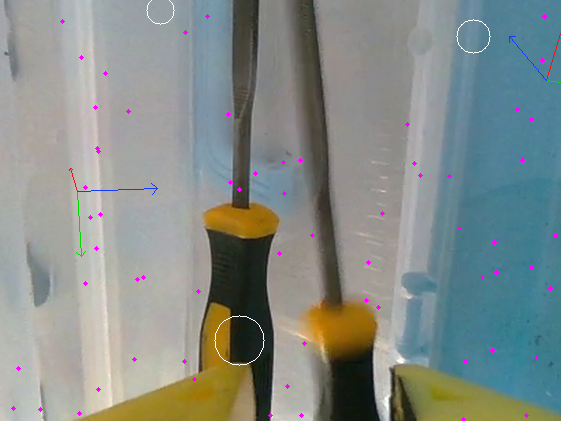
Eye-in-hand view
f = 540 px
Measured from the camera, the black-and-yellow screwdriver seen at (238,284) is 123 mm away.
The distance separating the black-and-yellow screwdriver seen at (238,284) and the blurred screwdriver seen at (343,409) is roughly 37 mm.
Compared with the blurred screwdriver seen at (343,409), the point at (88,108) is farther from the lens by 190 mm.
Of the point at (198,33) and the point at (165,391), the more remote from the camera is the point at (198,33).
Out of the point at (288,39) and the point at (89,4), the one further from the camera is the point at (89,4).
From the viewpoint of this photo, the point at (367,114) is 186 mm away.
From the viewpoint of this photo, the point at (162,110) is 254 mm away.
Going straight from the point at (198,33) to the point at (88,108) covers 93 mm.
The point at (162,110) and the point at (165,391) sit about 191 mm from each other.
